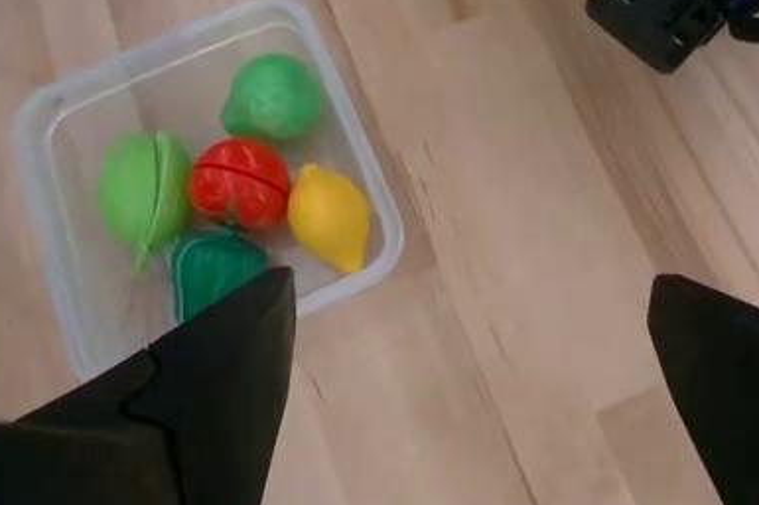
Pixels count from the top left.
[request] Which way should I jog the tool to line it up with the red tomato, left or right?
1) right
2) left
[reply] 2
[request] Does the yellow lemon appear on the left or right relative to the tool tip?
1) left
2) right
[reply] 1
[request] Along the gripper's pointing direction, how far is the fingertip plane from the red tomato?
1) 46 cm
2) 21 cm
[reply] 2
[request] 10 cm forward along the gripper axis — would that still leave it short of the yellow lemon?
1) Yes
2) No
[reply] 1
